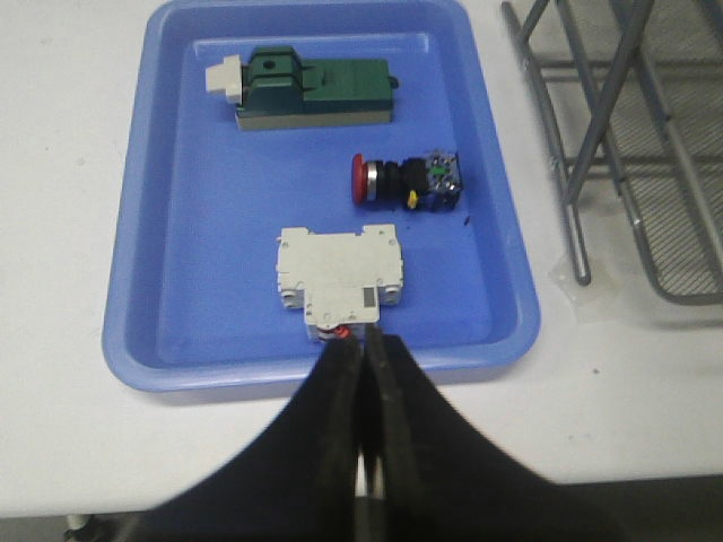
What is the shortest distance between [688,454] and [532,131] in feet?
0.820

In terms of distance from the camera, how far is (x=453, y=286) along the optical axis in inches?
14.81

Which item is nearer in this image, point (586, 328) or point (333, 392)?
point (333, 392)

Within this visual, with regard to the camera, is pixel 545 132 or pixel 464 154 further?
pixel 545 132

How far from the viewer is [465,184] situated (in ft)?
1.345

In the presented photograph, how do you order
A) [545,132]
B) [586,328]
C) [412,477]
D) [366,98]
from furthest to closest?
[545,132] > [366,98] > [586,328] > [412,477]

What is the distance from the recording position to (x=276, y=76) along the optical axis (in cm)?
40.2

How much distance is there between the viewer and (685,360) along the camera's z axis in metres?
0.355

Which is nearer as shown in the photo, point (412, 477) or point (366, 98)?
point (412, 477)

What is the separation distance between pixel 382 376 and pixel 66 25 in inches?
20.50

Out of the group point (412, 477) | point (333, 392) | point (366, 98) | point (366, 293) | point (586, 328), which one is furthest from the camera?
point (366, 98)

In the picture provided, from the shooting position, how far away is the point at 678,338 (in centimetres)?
36.3

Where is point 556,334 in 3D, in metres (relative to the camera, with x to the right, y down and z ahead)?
(0.127, 0.058, 0.365)

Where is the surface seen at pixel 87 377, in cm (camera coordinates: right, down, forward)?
(-17.1, 8.2, 34.7)

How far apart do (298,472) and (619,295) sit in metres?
0.361

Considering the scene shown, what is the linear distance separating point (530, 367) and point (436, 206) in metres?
0.126

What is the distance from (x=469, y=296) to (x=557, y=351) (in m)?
0.066

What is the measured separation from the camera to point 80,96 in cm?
45.2

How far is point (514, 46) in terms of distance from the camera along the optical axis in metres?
0.488

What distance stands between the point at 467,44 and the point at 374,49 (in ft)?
0.269

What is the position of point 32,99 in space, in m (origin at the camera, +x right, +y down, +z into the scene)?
(-0.266, -0.118, 0.450)

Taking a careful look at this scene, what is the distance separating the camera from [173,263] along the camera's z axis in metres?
0.381

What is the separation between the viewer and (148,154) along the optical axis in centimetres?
39.5
